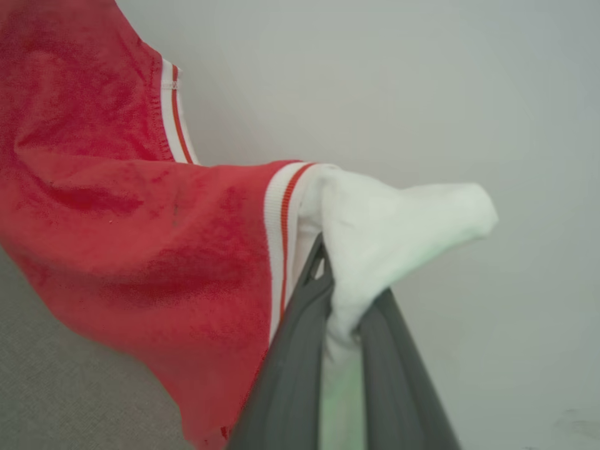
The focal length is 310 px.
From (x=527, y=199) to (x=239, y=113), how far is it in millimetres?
295

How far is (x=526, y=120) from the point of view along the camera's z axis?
23.0cm

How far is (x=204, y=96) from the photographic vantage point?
328 mm

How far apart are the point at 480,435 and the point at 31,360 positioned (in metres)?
0.53

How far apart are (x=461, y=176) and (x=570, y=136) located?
0.09 m

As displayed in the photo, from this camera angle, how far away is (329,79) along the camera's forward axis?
274 mm

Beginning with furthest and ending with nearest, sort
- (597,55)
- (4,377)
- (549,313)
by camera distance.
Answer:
(549,313) > (4,377) > (597,55)

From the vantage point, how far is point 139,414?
276mm

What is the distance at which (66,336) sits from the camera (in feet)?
0.98

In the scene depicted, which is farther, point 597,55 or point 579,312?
point 579,312

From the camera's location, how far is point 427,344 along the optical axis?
14.99 inches

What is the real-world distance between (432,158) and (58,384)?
37.8 cm

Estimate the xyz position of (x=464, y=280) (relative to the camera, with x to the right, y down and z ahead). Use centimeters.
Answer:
(18.3, 6.3, 32.0)

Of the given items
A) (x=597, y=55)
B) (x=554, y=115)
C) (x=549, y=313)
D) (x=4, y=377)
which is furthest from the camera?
(x=549, y=313)

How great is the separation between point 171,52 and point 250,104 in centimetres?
9.5

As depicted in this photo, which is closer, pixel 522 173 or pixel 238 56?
pixel 522 173

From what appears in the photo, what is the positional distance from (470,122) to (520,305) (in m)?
0.21

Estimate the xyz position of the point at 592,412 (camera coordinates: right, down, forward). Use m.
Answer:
(0.383, 0.250, 0.340)

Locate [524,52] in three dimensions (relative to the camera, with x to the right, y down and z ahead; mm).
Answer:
(172, -133, 208)

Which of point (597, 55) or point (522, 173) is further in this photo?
point (522, 173)

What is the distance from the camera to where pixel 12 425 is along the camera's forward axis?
9.33 inches

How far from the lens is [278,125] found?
313mm

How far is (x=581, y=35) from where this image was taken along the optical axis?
182mm
